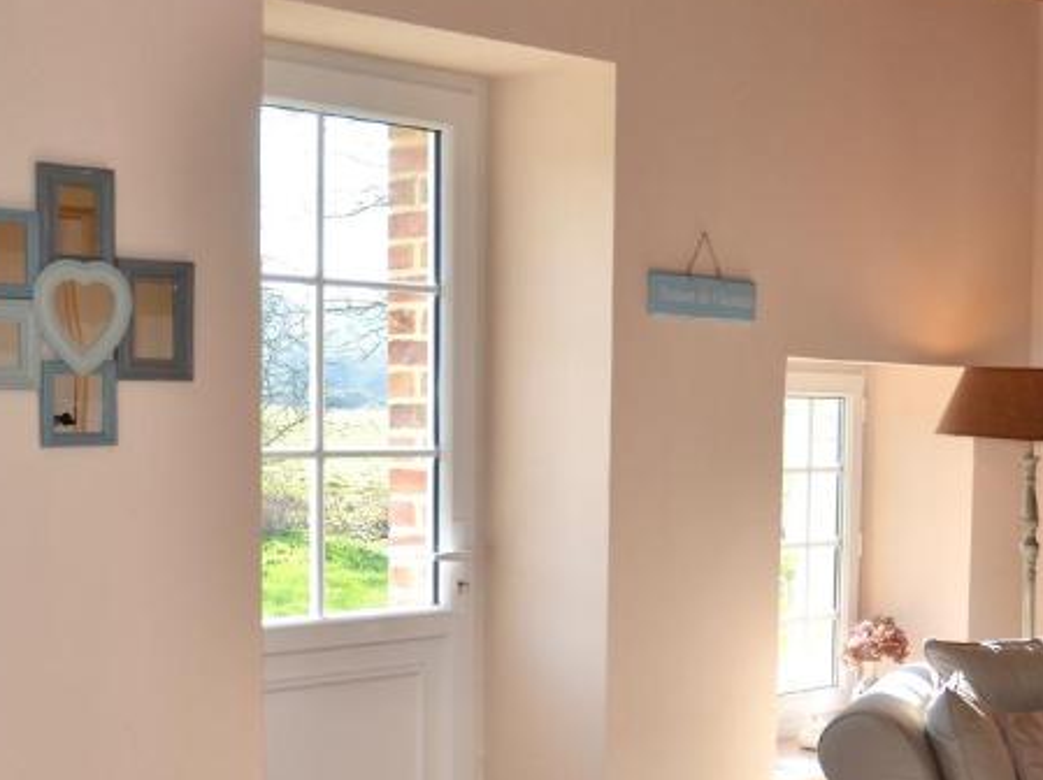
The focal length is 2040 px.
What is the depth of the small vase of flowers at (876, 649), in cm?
599.2
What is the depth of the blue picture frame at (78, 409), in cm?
368.9
